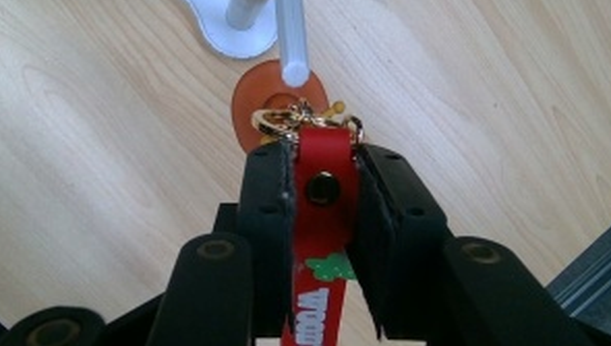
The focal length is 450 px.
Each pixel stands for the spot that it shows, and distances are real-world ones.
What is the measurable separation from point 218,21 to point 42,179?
164mm

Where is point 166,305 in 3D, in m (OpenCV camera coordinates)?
(-0.018, 0.018, 0.059)

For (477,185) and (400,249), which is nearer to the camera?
(400,249)

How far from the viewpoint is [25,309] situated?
1.047ft

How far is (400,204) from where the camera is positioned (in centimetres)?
8.0

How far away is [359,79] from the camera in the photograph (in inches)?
13.30

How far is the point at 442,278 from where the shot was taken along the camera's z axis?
74 millimetres

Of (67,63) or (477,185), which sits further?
(477,185)

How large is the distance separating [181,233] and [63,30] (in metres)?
0.16

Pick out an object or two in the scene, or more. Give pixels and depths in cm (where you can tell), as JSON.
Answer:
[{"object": "side peg", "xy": [286, 11], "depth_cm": 12.5}, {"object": "red strap keychain", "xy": [324, 228], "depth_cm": 10.7}, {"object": "orange charm", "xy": [255, 102]}]

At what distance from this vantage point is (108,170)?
0.31 meters

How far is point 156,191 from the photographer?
12.62 inches

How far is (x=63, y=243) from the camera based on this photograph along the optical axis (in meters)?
0.32

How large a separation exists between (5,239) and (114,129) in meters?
0.11

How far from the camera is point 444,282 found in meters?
0.07

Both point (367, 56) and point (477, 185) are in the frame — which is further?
point (477, 185)

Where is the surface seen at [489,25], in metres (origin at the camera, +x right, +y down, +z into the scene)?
(0.142, -0.114, 0.351)

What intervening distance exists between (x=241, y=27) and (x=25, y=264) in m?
0.23
